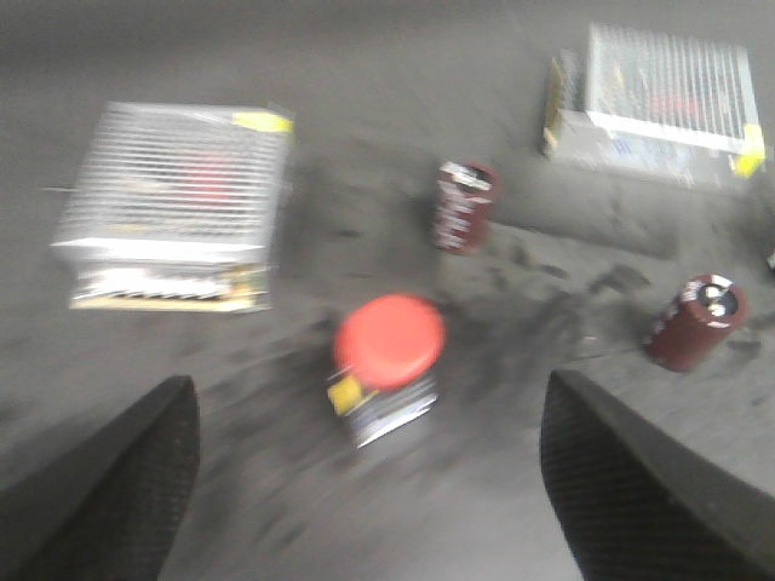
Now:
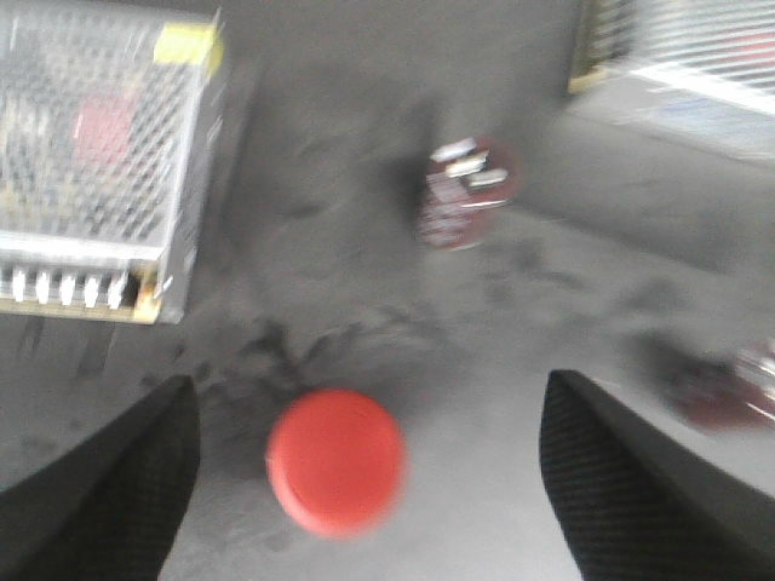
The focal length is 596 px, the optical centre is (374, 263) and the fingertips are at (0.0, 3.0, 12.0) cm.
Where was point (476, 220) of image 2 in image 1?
[475, 225]
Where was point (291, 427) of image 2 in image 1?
[362, 317]
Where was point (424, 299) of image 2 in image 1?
[442, 288]
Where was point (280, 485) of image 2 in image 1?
[359, 348]
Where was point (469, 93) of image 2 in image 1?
[465, 151]
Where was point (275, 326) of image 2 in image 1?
[333, 311]
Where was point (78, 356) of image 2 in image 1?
[192, 338]
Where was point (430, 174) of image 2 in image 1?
[437, 180]
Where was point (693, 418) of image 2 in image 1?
[660, 356]
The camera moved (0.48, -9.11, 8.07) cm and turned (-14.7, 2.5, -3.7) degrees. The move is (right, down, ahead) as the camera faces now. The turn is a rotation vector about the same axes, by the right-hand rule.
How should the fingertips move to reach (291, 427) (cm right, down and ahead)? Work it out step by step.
Match in image 1: (362, 317)
Lens distortion: small
Without the rotation = (362, 317) rotated by (14.7, -2.5, 3.7) degrees = (337, 161)
Parallax in y = 161 - 427 = -266 px
Pixels from centre = 161 - 263 = -102 px
Depth = (focal length * move down - pixels from centre * move ahead) / parallax = (596 * (-9.11) - (-102) * 8.07) / (-266) = (-5429.56 - (-823.14)) / (-266) = -4606.42 / (-266) = 17.3 cm
Right of the camera = (x - centre x) * depth / focal length = (291 - 374) * 17.3 / 596 = -2.4 cm
Down from the camera = (y - centre y) * depth / focal length = (427 - 263) * 17.3 / 596 = 4.8 cm
Offset = (right, down, depth) - fingertips = (-2.4, 4.8, 17.3) - (0.0, 3.0, 12.0) = (-2.4, 1.8, 5.3) cm
Would closing now pinch that exact spot? no
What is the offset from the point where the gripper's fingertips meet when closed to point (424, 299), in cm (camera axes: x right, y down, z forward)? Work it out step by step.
Match in image 1: (442, 288)
Lens distortion: small
Without the rotation = (442, 288) rotated by (14.7, -2.5, 3.7) degrees = (420, 137)
Parallax in y = 137 - 299 = -162 px
Pixels from centre = 137 - 263 = -126 px
Depth = (focal length * move down - pixels from centre * move ahead) / parallax = (596 * (-9.11) - (-126) * 8.07) / (-162) = (-5429.56 - (-1016.82)) / (-162) = -4412.74 / (-162) = 27.2 cm
Right of the camera = (x - centre x) * depth / focal length = (424 - 374) * 27.2 / 596 = 2.3 cm
Down from the camera = (y - centre y) * depth / focal length = (299 - 263) * 27.2 / 596 = 1.6 cm
Offset = (right, down, depth) - fingertips = (2.3, 1.6, 27.2) - (0.0, 3.0, 12.0) = (2.3, -1.4, 15.2) cm
Would closing now pinch that exact spot? no
